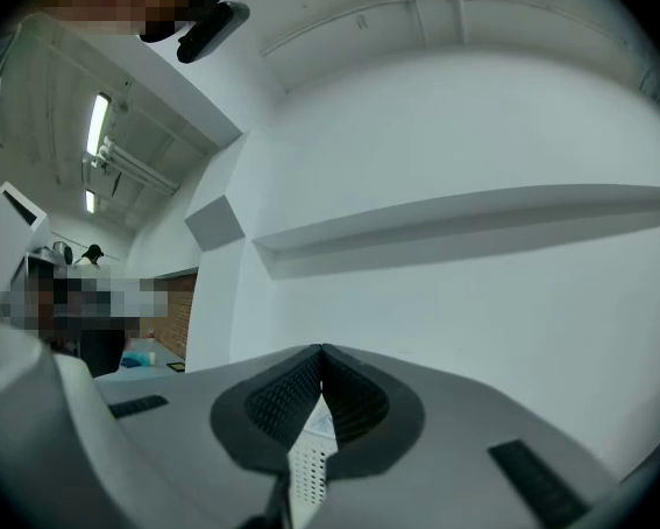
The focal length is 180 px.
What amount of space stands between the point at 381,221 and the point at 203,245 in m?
0.880

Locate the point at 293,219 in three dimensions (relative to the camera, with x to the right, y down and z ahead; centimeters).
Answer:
(-13.3, -16.7, 63.3)

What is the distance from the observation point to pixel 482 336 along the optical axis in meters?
0.421

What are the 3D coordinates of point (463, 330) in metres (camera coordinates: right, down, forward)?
(0.410, 0.202, 0.451)

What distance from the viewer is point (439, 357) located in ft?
1.501

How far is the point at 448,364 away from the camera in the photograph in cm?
43.8

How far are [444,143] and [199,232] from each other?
112.2cm

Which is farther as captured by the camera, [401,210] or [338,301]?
[338,301]

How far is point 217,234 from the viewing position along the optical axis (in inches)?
29.06

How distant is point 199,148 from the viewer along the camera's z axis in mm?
1640

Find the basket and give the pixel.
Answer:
[310, 466]

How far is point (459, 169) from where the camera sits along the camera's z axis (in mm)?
429

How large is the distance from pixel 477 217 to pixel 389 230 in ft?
1.086

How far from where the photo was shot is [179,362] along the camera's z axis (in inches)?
33.29

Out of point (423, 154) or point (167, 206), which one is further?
point (167, 206)

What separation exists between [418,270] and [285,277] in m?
0.540

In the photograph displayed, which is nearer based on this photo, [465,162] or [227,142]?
[465,162]

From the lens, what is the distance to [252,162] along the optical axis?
2.487 feet
